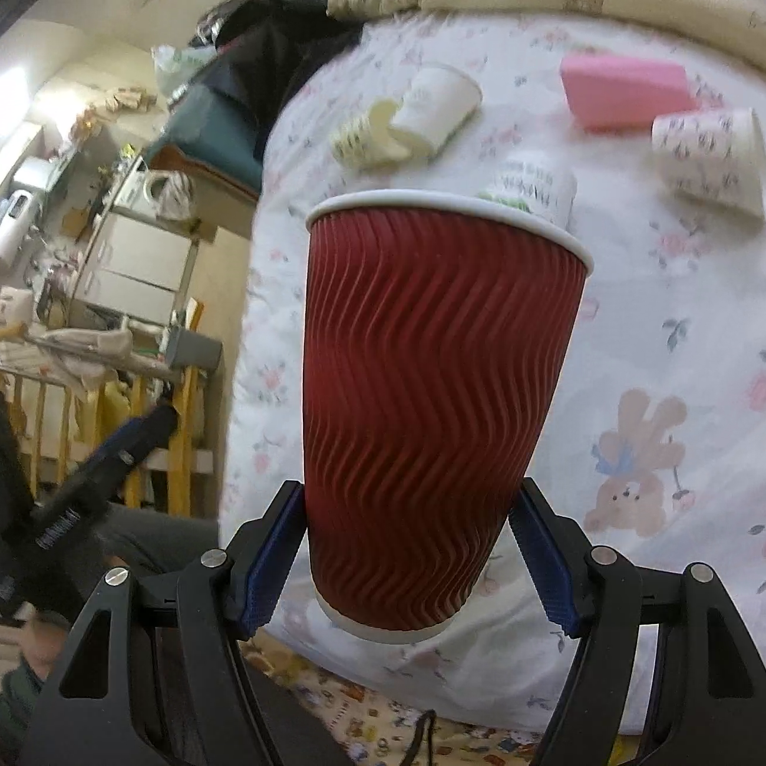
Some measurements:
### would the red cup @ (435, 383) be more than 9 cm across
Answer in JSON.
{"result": false}

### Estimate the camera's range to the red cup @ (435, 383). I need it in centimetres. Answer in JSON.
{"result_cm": 7.8}

